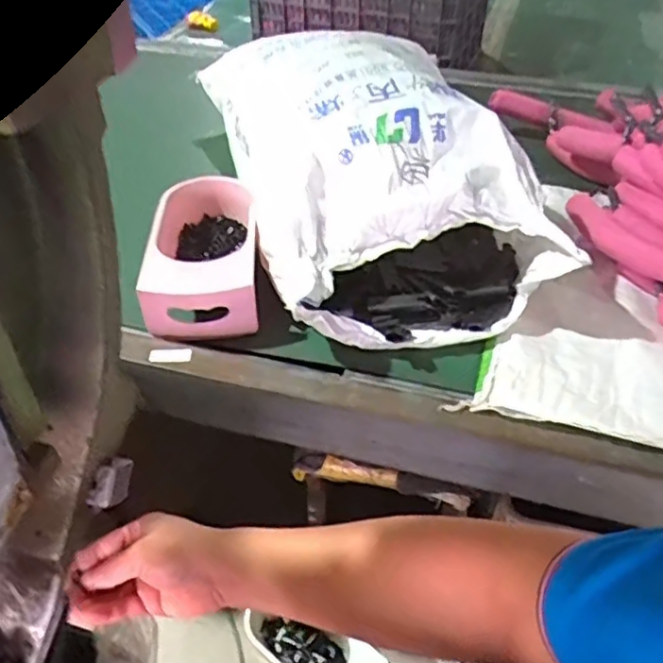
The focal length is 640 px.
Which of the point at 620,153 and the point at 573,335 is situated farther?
the point at 620,153

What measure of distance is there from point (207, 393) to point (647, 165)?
786mm

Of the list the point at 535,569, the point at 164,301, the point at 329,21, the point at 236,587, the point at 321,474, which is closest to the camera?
the point at 535,569

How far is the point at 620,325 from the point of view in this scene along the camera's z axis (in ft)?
3.110

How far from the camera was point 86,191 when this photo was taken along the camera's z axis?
0.255m

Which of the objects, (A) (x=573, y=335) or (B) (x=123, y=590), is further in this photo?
(A) (x=573, y=335)

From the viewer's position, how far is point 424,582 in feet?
1.319

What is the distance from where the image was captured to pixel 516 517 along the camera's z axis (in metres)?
1.007

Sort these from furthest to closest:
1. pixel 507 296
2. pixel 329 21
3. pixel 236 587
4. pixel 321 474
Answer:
pixel 329 21
pixel 321 474
pixel 507 296
pixel 236 587

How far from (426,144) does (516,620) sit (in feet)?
2.110

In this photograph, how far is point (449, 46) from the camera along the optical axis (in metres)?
1.708

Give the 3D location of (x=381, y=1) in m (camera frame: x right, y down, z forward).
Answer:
(0.126, -0.836, 1.609)

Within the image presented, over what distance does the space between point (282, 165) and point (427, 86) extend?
0.238m

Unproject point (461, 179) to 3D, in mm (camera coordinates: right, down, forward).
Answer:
(170, -199, 834)

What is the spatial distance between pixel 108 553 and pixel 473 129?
0.695 meters

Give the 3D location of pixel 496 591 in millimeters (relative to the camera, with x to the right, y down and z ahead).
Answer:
(98, 155, 379)

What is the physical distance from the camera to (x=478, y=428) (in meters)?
0.743

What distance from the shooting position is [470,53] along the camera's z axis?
176.3 centimetres

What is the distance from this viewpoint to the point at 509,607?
37.4 centimetres

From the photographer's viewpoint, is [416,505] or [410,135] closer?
[410,135]

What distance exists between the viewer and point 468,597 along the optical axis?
387 millimetres

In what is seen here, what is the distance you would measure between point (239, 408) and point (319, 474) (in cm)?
26.9

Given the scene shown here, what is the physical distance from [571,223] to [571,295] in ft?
0.539
